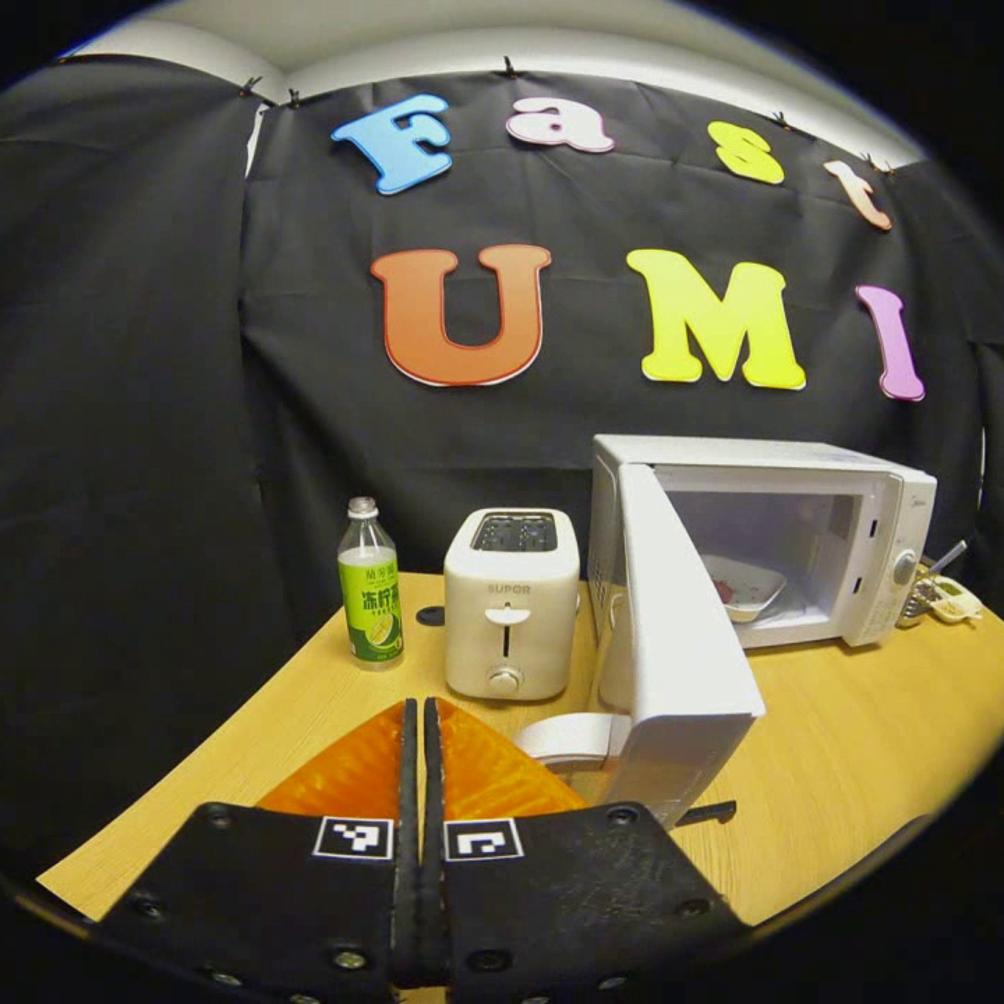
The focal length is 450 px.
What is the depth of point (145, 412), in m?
0.535
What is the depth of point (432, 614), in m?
0.539
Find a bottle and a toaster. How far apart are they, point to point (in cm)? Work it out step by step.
Bottle: at (370, 586), depth ≈ 40.1 cm
Toaster: at (511, 603), depth ≈ 34.3 cm
Offset in the image plane ≈ 12.0 cm
Depth offset = 40.1 - 34.3 = 5.8 cm
Straight-line distance = sqrt(offset in the image plane^2 + depth offset^2) = sqrt(12.0^2 + 5.8^2) = 13.3 cm
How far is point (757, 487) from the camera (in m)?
0.325
